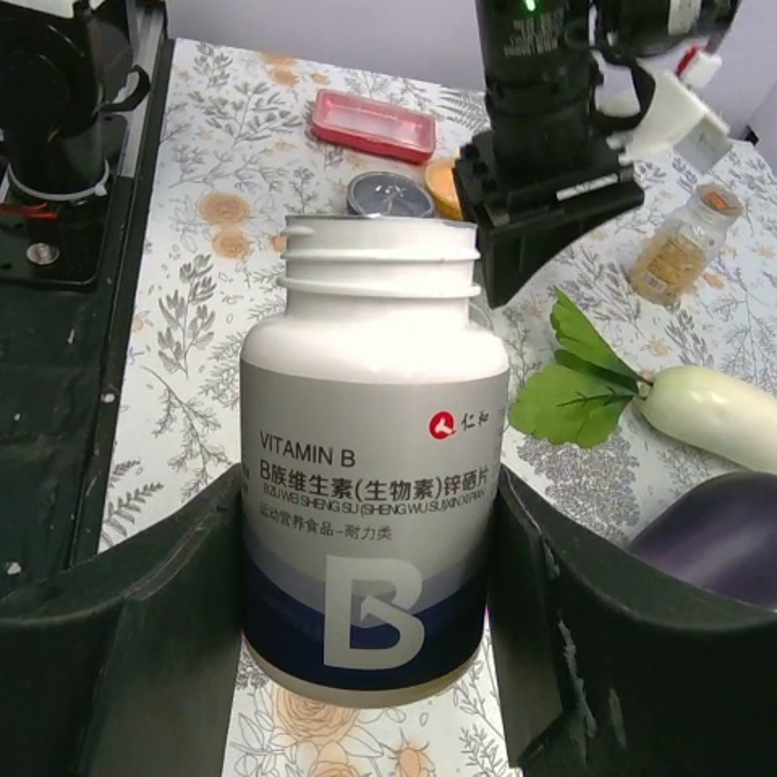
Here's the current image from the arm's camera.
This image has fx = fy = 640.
Prompt: Does the green leaf at x=564, y=405 surpass 20 cm in width?
(A) Yes
(B) No
Response: B

Prompt: Along whichever side is longest, how long is the white pill bottle?
(A) 4.6 cm
(B) 2.6 cm
(C) 1.4 cm
(D) 8.4 cm
Response: D

Prompt: How wide is the white pill bottle where the fingers would close on it?
(A) 4.5 cm
(B) 2.4 cm
(C) 8.8 cm
Response: A

Prompt: In terms of depth, which comes first from the camera: the white pill bottle or the green leaf at x=564, y=405?
(A) the green leaf
(B) the white pill bottle
Response: B

